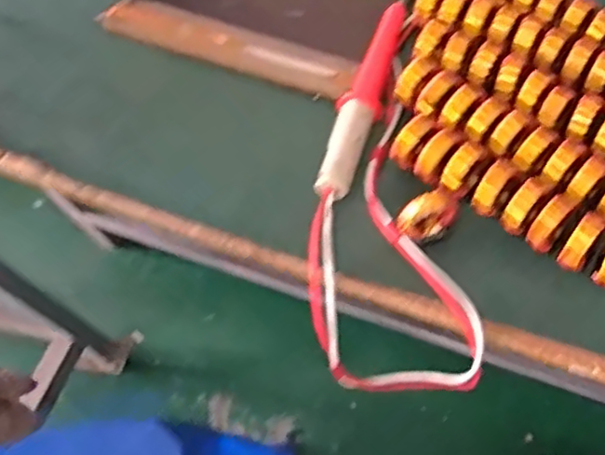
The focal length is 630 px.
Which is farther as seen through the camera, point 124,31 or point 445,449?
point 445,449

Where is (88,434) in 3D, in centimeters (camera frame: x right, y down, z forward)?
(-24.1, 24.7, 81.8)

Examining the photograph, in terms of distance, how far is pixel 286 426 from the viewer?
1.212 metres

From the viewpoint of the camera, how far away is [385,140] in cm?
63.6

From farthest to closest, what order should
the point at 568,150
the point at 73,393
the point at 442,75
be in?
the point at 73,393 → the point at 442,75 → the point at 568,150

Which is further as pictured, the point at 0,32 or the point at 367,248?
the point at 0,32

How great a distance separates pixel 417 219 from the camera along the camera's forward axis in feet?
1.792

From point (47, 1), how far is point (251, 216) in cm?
37.4

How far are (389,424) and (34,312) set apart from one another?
624 millimetres

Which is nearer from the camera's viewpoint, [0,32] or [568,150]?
[568,150]

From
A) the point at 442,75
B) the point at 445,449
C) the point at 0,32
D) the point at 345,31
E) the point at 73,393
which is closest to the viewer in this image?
the point at 442,75

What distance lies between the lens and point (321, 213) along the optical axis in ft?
1.938

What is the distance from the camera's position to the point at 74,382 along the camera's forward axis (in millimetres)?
1302

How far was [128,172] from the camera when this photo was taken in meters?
0.674

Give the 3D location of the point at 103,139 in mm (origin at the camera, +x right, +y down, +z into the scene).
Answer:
(-184, -85, 686)

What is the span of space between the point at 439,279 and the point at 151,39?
41.1 cm

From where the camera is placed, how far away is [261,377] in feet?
4.123

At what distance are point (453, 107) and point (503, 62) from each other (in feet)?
0.226

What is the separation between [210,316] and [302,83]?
0.750m

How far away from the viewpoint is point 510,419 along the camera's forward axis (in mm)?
1126

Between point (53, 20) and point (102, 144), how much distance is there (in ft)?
0.664

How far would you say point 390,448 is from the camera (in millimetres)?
1142

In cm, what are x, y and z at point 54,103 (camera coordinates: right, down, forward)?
(-24.3, -12.6, 73.5)
